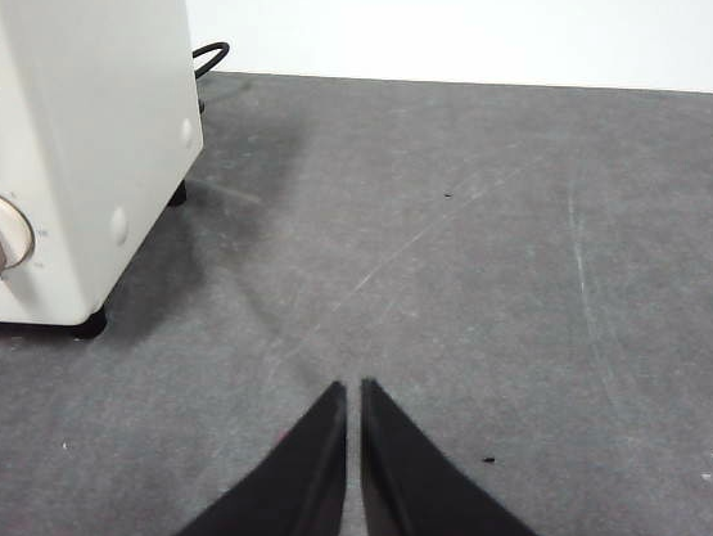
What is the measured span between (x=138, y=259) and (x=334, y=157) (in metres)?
0.20

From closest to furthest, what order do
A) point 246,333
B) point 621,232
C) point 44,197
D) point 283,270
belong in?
point 44,197 → point 246,333 → point 283,270 → point 621,232

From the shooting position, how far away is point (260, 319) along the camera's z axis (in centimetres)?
31.3

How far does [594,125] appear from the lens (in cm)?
57.2

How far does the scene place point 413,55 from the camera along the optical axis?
25.60 inches

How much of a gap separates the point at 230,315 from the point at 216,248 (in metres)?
0.07

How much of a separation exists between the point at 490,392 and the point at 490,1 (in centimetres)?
48.4

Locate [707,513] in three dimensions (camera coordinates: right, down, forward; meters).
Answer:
(0.137, 0.096, 0.229)

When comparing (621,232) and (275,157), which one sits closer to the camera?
(621,232)

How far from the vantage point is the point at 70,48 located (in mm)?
231

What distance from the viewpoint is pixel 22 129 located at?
8.35 inches

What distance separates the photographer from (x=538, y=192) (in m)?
0.45

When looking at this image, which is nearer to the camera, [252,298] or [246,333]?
[246,333]

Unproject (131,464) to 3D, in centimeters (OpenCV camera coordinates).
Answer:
(-9.1, 8.0, 23.7)

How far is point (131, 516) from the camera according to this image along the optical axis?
0.717 ft

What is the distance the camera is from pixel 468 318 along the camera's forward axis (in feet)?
1.05

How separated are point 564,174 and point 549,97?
202mm
